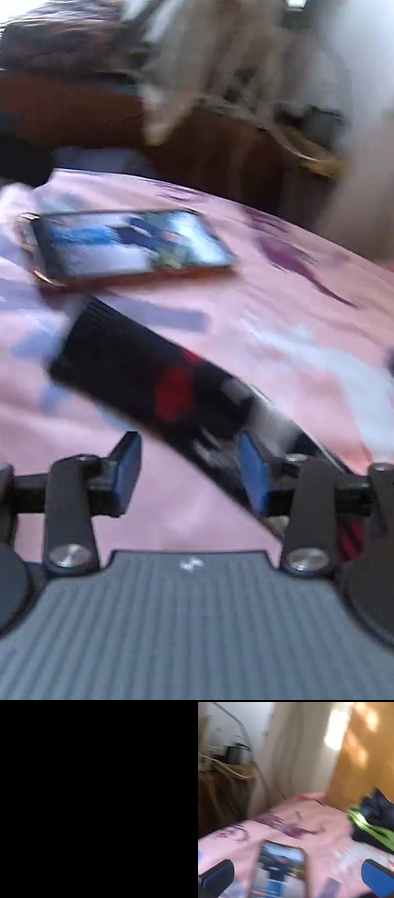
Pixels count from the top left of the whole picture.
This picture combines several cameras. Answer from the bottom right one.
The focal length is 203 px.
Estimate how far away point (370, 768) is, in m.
0.643
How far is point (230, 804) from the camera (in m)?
0.589
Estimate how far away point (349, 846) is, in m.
0.415
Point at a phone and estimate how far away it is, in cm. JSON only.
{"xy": [279, 877], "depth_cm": 25.7}
